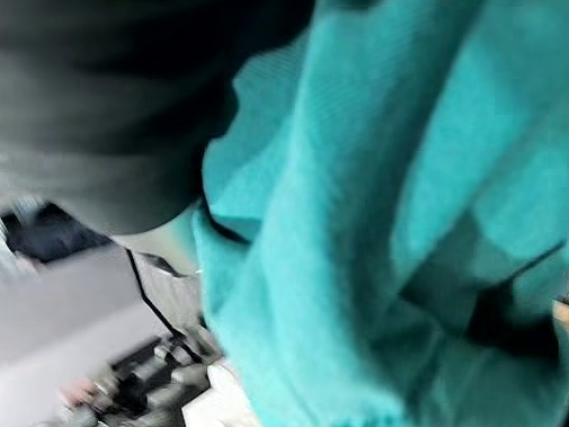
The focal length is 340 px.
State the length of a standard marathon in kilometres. About 42.2 kilometres
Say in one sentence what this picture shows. It shows a blurry close-up of folded teal fabric beside a dark shape, with a cluttered background at the lower left.
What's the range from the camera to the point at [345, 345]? 7.9 cm
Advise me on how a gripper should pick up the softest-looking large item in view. Pinch a raised fold of the teal fabric firmly and lift slowly so it doesn't slip or snag.
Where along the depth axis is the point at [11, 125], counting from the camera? 7.9 cm
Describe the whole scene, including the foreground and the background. Bunched teal fabric fills the middle and right of the view, with a dark, blurry shape at the upper left. Behind them, at the lower left, are a pale surface, a thin black line and a jumble of small grey, dark and pinkish items. The image is tilted and blurred.
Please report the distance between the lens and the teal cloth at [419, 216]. 7.9 cm
